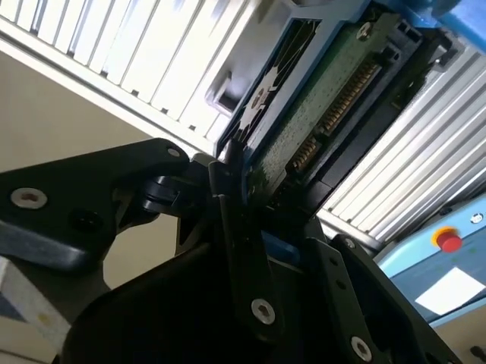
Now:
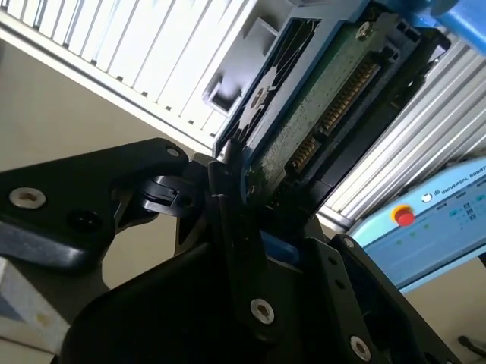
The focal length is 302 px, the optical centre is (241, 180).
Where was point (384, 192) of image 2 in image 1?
[421, 211]
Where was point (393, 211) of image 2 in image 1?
[435, 233]
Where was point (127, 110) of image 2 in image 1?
[114, 113]
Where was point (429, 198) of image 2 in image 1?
[479, 218]
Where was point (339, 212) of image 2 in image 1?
[367, 233]
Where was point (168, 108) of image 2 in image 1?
[165, 111]
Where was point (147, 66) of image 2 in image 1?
[138, 59]
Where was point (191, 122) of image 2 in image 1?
[193, 128]
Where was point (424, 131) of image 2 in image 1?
[476, 138]
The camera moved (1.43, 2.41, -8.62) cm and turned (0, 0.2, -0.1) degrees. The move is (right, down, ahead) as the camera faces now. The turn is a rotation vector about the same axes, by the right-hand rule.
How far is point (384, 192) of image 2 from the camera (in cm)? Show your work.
In image 1: (421, 211)
Lens distortion: small
With the camera's turn undone = (421, 211) rotated by (0, -0.2, 0.1) degrees = (420, 211)
Disparity in x = 420 - 384 = 36 px
Pixels from centre = 420 - 241 = 179 px
Depth = (focal length × move right - pixels from centre × move ahead) / disparity = (302 × 1.43 - 179 × (-8.62)) / 36 = (431.86 - (-1542.98)) / 36 = 1974.84 / 36 = 54.9 cm
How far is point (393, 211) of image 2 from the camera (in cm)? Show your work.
In image 1: (435, 233)
Lens distortion: small
With the camera's turn undone = (435, 233) rotated by (0, -0.2, 0.1) degrees = (433, 233)
Disparity in x = 433 - 393 = 40 px
Pixels from centre = 433 - 241 = 192 px
Depth = (focal length × move right - pixels from centre × move ahead) / disparity = (302 × 1.43 - 192 × (-8.62)) / 40 = (431.86 - (-1655.04)) / 40 = 2086.9 / 40 = 52.2 cm
